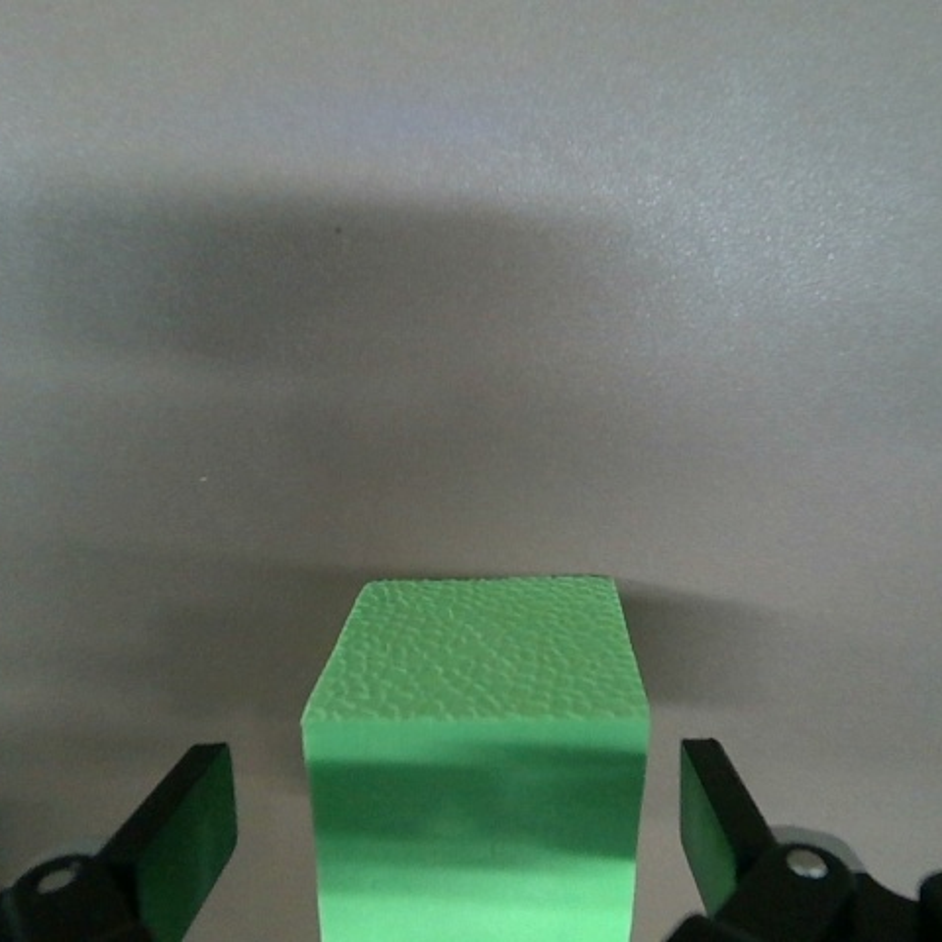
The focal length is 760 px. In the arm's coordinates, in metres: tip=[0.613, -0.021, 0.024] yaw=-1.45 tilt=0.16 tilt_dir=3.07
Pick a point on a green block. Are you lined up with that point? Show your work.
Green block: pixel (471, 772)
Going straight down, the gripper lands at: (459, 750)
Gap right in the image ≈ 0.005 m
Gap up in the image ≈ 0.017 m (as if seen from straight overhead; perspective puts the point's pixel below the landing spot)
Image right, in the arm's axes = (cos(yaw), sin(yaw)) = (cos(-1.45), sin(-1.45)) = (0.121, -0.993)
Image up, in the arm's axes = (-sin(yaw), cos(yaw)) = (0.993, 0.121)
Move = gap right × image right + gap up × image up = 0.005 × (0.121, -0.993) + 0.017 × (0.993, 0.121) = (0.017, -0.003) m
New position = tip + move = (0.613, -0.021) + (0.017, -0.003) = (0.630, -0.024) m
Length of the move = √(0.017² + (-0.003)²) = 0.017 m
Lined up (within 0.02 m)? 0.017 < 0.02, so yes
